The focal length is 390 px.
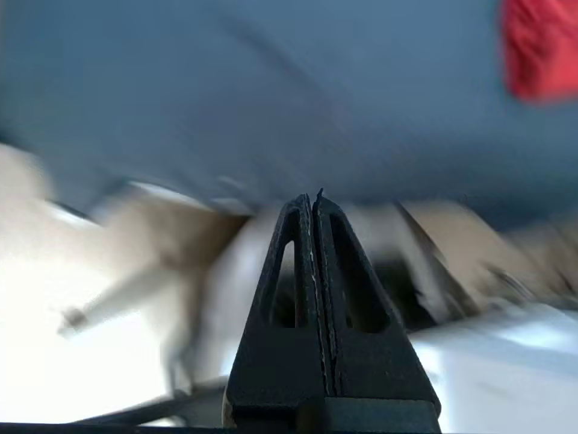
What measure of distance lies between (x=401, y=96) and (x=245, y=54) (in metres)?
0.14

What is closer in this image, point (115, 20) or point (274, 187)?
point (115, 20)

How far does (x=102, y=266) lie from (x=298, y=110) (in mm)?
595

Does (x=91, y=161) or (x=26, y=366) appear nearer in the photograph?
(x=91, y=161)

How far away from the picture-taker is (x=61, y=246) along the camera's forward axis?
723mm

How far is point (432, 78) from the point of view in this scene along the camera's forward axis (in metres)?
0.35

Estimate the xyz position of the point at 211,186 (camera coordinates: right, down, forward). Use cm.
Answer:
(-7.3, -2.8, 36.6)

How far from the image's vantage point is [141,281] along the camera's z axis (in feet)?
2.53

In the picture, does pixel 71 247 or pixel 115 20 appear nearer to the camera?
pixel 115 20

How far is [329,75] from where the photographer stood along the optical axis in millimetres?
320

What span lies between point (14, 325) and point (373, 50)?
0.75 m

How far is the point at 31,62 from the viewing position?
264 mm

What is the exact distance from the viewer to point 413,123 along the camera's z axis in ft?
1.17

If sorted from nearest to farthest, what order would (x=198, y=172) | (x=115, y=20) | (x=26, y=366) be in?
(x=115, y=20)
(x=198, y=172)
(x=26, y=366)

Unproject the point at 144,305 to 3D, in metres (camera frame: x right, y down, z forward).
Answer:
(-0.288, 0.176, 0.766)

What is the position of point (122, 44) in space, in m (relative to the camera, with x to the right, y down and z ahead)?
(-0.115, -0.119, 0.268)

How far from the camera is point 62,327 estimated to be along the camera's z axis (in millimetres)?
715

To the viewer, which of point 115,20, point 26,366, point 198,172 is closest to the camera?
point 115,20

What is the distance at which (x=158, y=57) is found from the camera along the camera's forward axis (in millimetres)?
275

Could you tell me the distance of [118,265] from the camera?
757mm

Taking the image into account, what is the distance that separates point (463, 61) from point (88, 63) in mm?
314

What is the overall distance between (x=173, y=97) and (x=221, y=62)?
4.4 cm

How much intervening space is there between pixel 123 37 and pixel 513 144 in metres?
0.36
